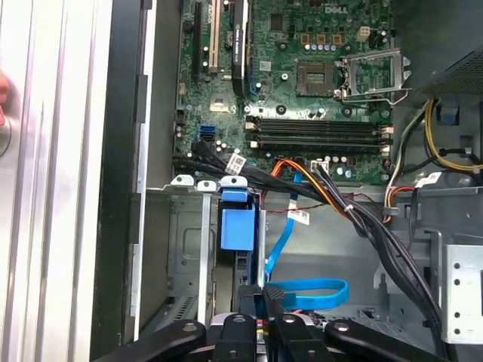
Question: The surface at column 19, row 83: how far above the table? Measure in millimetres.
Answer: 0 millimetres.

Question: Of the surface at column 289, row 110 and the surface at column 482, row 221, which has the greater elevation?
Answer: The surface at column 482, row 221.

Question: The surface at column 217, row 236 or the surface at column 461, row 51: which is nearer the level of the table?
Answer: The surface at column 461, row 51.

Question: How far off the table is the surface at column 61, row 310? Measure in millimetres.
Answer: 0 millimetres.

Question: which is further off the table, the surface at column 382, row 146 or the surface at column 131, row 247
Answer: The surface at column 131, row 247.

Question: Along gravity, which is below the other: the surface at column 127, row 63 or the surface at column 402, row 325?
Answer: The surface at column 402, row 325.

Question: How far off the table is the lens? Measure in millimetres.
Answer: 355 millimetres.

